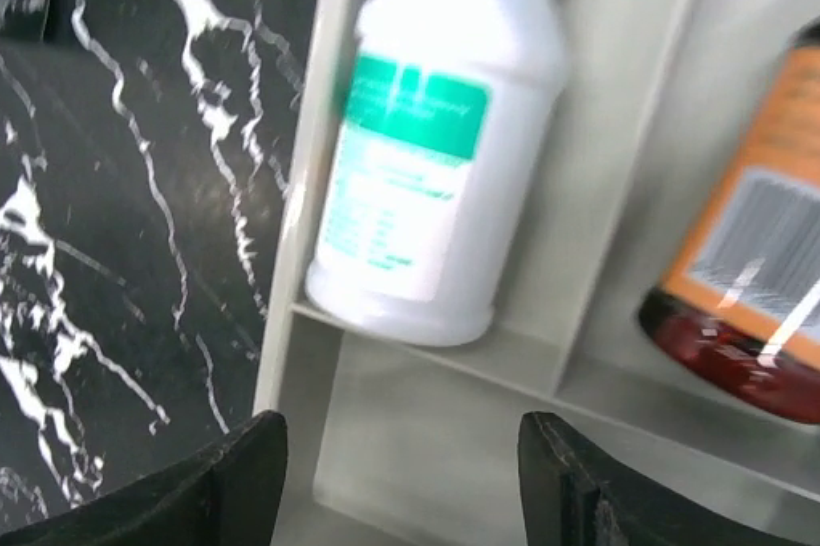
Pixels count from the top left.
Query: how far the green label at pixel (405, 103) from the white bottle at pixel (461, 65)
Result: 0.012 m
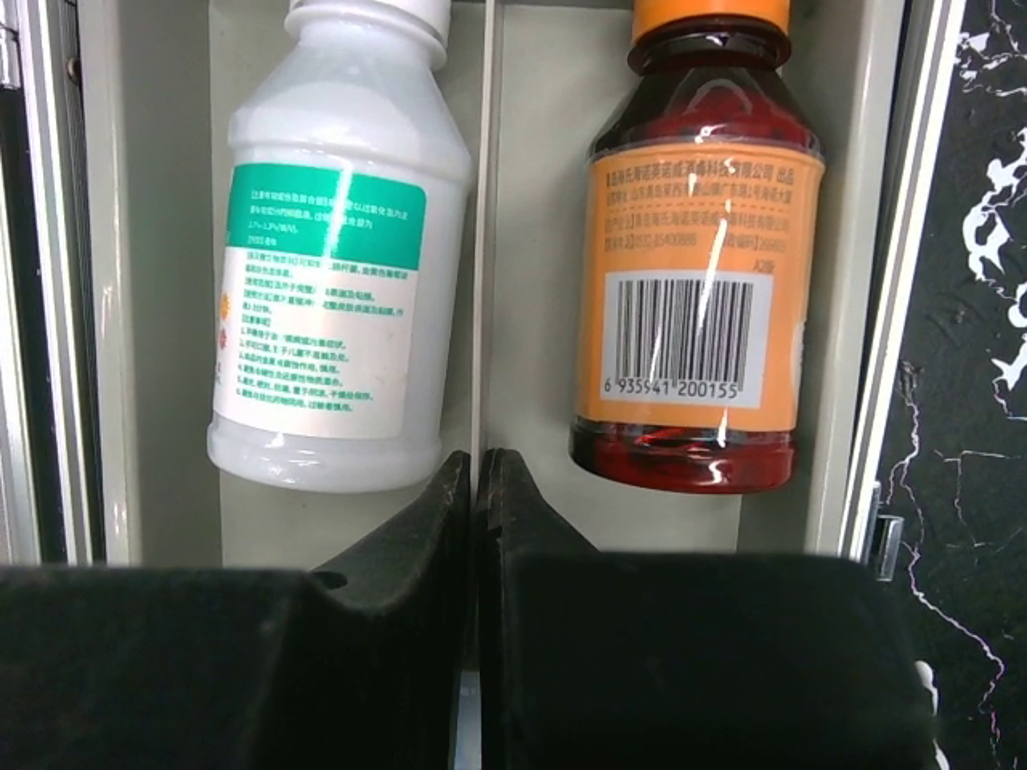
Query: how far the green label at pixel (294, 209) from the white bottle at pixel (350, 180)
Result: 0.013 m
